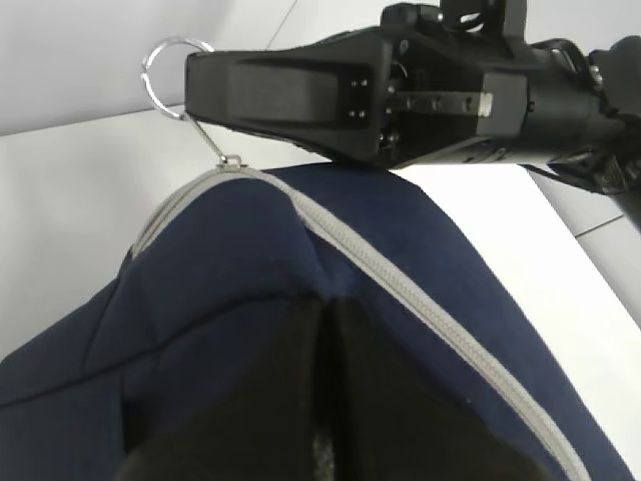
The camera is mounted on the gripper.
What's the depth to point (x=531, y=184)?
28.9 in
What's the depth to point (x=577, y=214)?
28.3 in
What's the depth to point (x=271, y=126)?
7.6 in
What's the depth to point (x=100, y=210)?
14.0 in
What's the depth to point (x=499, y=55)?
7.9 in
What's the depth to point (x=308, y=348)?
3.5 in
